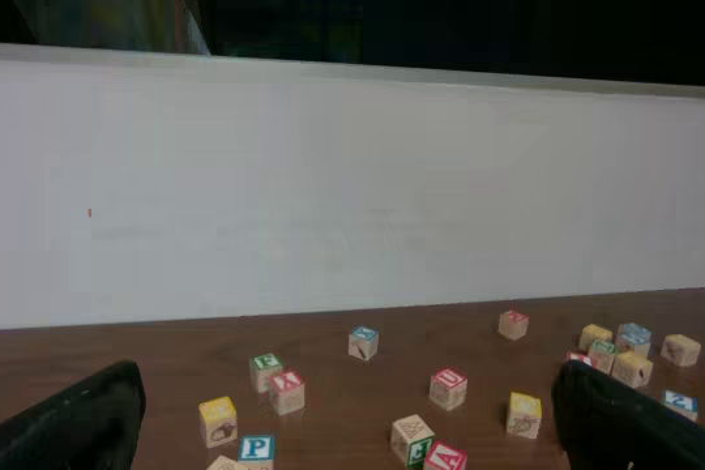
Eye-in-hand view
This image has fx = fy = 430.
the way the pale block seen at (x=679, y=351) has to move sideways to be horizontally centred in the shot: left.
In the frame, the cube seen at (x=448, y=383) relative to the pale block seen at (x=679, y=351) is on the left.
